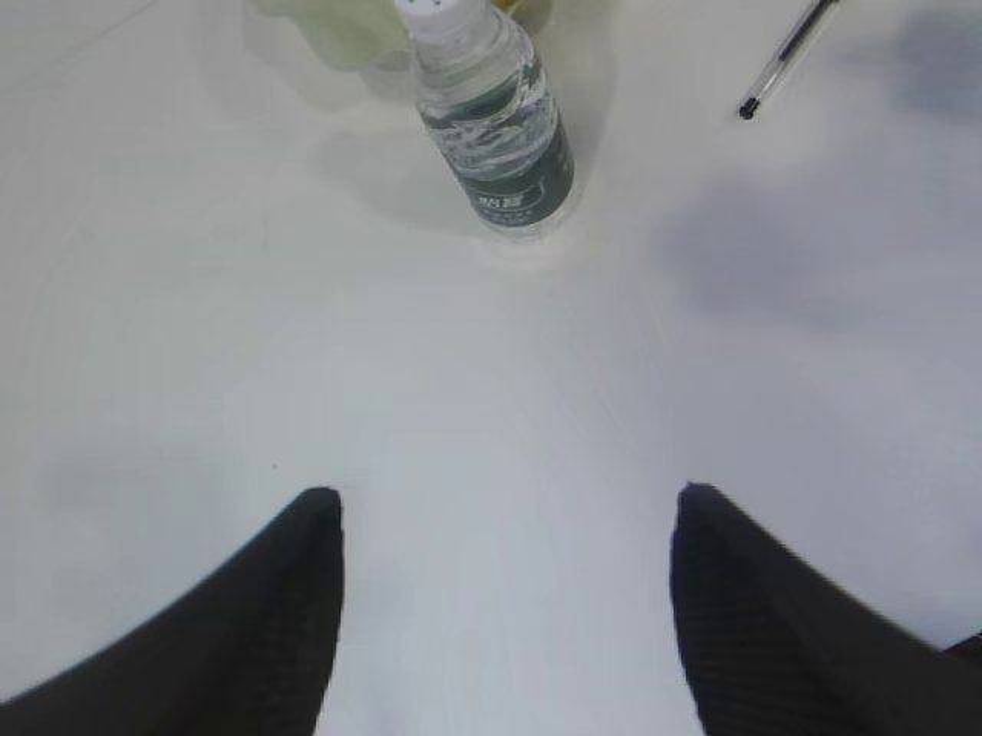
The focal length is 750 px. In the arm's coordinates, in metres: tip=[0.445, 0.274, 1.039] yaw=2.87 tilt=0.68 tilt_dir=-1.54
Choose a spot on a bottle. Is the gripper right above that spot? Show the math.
Bottle: at (485, 103)
Going straight down, the gripper lands at: (623, 554)
Gap right in the picture ≈ -0.039 m
Gap up in the picture ≈ 0.174 m
Picture right, in the arm's axes = (cos(yaw), sin(yaw)) = (cos(2.87), sin(2.87)) = (-0.963, 0.268)
Picture up, in the arm's axes = (-sin(yaw), cos(yaw)) = (-0.268, -0.963)
Move = gap right * picture right + gap up * picture up = -0.039 * (-0.963, 0.268) + 0.174 * (-0.268, -0.963) = (-0.009, -0.178) m
New position = tip + move = (0.445, 0.274) + (-0.009, -0.178) = (0.436, 0.096) m
Distance to move = sqrt((-0.009)^2 + (-0.178)^2) = 0.178 m
Lined up (within 0.02 m)? 0.178 >= 0.02, so no
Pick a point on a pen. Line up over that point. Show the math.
Pen: at (806, 29)
Going straight down, the gripper lands at: (623, 554)
Gap right in the picture ≈ 0.109 m
Gap up in the picture ≈ 0.280 m
Picture right, in the arm's axes = (cos(yaw), sin(yaw)) = (cos(2.87), sin(2.87)) = (-0.963, 0.268)
Picture up, in the arm's axes = (-sin(yaw), cos(yaw)) = (-0.268, -0.963)
Move = gap right * picture right + gap up * picture up = 0.109 * (-0.963, 0.268) + 0.280 * (-0.268, -0.963) = (-0.180, -0.240) m
New position = tip + move = (0.445, 0.274) + (-0.180, -0.240) = (0.265, 0.034) m
Distance to move = sqrt((-0.180)^2 + (-0.240)^2) = 0.300 m
Lined up already (within 0.02 m)? 0.300 >= 0.02, so no
